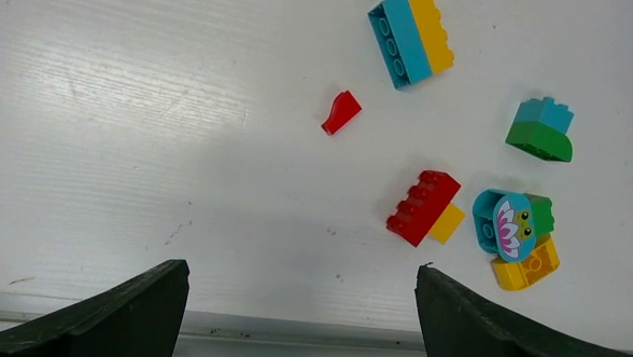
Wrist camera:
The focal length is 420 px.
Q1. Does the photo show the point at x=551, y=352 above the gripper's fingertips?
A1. No

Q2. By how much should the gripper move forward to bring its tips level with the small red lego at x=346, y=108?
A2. 19.8 centimeters

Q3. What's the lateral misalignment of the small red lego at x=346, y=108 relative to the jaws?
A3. Right: 2.7 centimeters

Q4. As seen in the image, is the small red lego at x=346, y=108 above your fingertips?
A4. Yes

